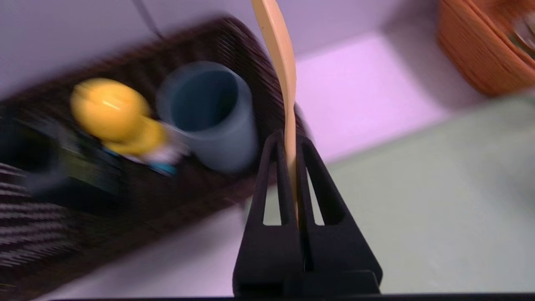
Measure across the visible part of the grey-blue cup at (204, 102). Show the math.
Real span ≈ 13.2 cm
Edge pixels: (176, 71), (255, 157)
Span in pixels = √((255 - 176)² + (157 - 71)²) = 117 px
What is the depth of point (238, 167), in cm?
30.6
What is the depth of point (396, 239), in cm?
27.8
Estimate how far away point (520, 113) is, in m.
0.32
